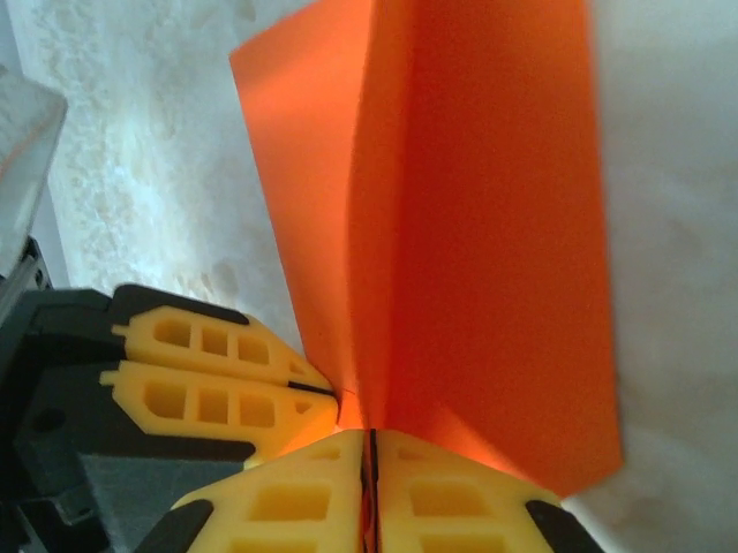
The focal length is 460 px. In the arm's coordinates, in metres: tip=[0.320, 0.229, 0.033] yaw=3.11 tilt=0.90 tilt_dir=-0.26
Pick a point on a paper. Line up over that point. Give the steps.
Paper: pixel (484, 230)
Spot straight below the gripper: (441, 416)
Gap right in the picture ~ 0.009 m
Gap up in the picture ~ 0.044 m
Picture right, in the arm's axes = (cos(yaw), sin(yaw)) = (cos(3.11), sin(3.11)) = (-1.000, 0.032)
Picture up, in the arm's axes = (-sin(yaw), cos(yaw)) = (-0.032, -1.000)
Move = gap right * picture right + gap up * picture up = 0.009 * (-1.000, 0.032) + 0.044 * (-0.032, -1.000) = (-0.010, -0.044) m
Target = tip + move = (0.320, 0.229) + (-0.010, -0.044) = (0.310, 0.185) m
Length of the move = sqrt((-0.010)**2 + (-0.044)**2) = 0.045 m
Lined up to begin with (within 0.02 m)? 0.045 >= 0.02, so no
